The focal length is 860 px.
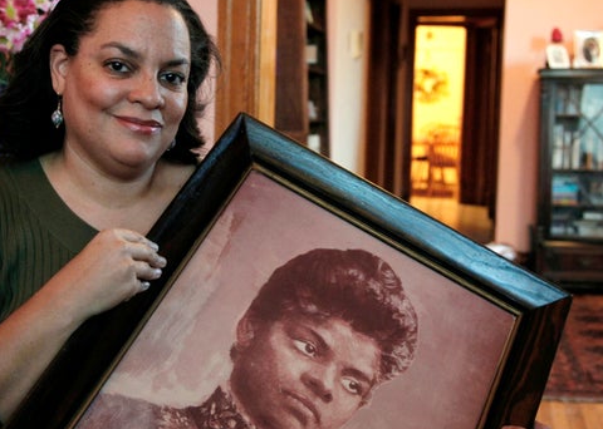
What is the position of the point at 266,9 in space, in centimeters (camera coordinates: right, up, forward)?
(-12, 74, 310)

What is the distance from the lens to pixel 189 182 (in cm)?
98

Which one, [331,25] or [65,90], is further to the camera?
[331,25]

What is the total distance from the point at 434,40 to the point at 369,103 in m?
6.90

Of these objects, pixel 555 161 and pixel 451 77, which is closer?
pixel 555 161

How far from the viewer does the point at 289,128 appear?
15.8 ft

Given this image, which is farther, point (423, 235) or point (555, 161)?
point (555, 161)

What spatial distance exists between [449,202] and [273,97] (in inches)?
383

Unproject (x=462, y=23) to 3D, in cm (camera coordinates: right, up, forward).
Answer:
(183, 218, 980)

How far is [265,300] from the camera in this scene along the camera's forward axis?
3.18 feet

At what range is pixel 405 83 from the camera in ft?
30.7

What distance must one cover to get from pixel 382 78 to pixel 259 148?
7032 mm

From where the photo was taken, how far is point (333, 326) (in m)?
0.96

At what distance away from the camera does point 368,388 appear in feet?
3.08

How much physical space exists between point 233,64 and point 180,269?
2.24 meters

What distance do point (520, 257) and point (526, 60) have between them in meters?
1.42

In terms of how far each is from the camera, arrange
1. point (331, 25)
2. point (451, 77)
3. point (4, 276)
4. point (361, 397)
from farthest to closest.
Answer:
1. point (451, 77)
2. point (331, 25)
3. point (4, 276)
4. point (361, 397)

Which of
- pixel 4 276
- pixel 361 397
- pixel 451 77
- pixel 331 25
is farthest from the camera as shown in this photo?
pixel 451 77

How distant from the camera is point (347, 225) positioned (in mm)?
1014

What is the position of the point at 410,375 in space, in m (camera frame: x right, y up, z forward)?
(0.12, -0.18, 0.95)

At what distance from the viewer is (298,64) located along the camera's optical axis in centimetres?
476

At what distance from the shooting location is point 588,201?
19.4 ft

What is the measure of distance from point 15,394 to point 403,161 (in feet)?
28.0
